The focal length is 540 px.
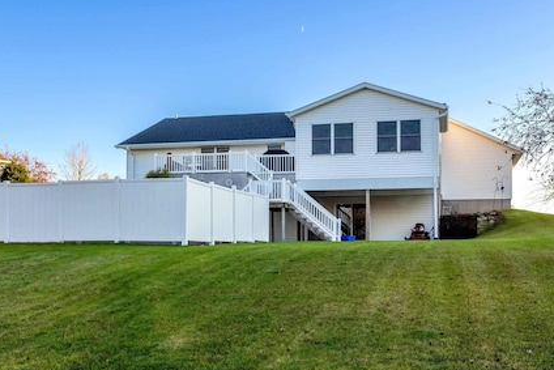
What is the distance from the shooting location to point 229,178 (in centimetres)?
2218

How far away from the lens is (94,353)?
5918mm

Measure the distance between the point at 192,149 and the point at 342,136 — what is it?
8.35 metres

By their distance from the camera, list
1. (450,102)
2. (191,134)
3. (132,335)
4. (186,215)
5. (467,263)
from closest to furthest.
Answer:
1. (132,335)
2. (467,263)
3. (186,215)
4. (450,102)
5. (191,134)

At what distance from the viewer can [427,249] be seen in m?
11.2

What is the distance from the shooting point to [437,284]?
25.5 ft

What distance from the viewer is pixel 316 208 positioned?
20165 millimetres

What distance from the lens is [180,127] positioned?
28816mm

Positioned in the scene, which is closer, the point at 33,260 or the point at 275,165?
the point at 33,260

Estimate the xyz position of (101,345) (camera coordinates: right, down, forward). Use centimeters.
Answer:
(-191, 175, 612)

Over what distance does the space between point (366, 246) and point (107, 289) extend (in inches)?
229

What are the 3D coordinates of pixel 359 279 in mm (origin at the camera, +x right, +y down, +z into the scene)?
(1278, 1439, 8314)

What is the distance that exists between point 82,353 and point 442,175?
2282cm

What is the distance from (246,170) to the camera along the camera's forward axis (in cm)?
2199

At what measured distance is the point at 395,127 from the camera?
2132 centimetres

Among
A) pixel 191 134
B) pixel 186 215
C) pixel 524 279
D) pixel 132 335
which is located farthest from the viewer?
pixel 191 134

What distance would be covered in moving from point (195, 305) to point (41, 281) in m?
3.07

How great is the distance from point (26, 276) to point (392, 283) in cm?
598

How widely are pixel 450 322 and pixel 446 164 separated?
2149cm

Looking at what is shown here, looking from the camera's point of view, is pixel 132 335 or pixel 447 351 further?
pixel 132 335

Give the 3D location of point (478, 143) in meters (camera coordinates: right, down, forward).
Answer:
(10.02, -2.07, 26.22)

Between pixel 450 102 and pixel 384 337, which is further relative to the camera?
pixel 450 102

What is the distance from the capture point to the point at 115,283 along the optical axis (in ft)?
28.2
